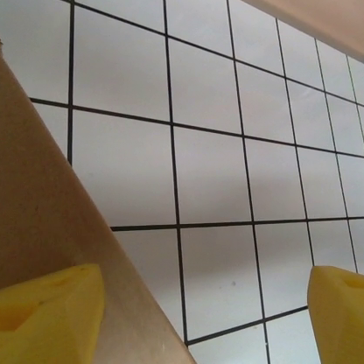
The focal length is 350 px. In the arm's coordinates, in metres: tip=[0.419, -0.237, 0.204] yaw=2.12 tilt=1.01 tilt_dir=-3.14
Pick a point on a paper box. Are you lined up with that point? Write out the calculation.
Paper box: pixel (2, 190)
Where the gripper would land if it went straight down: (24, 281)
Offset right in the picture: about -0.047 m
Offset up in the picture: about 0.024 m
Picture right, in the arm's axes = (cos(yaw), sin(yaw)) = (cos(2.12), sin(2.12)) = (-0.522, 0.853)
Picture up, in the arm's axes = (-sin(yaw), cos(yaw)) = (-0.853, -0.522)
Move = offset right * picture right + offset up * picture up = -0.047 * (-0.522, 0.853) + 0.024 * (-0.853, -0.522) = (0.004, -0.053) m
New position = tip + move = (0.419, -0.237) + (0.004, -0.053) = (0.423, -0.290) m
Length of the move = sqrt(0.004^2 + (-0.053)^2) = 0.053 m
Lined up (within 0.02 m)? 0.053 >= 0.02, so no
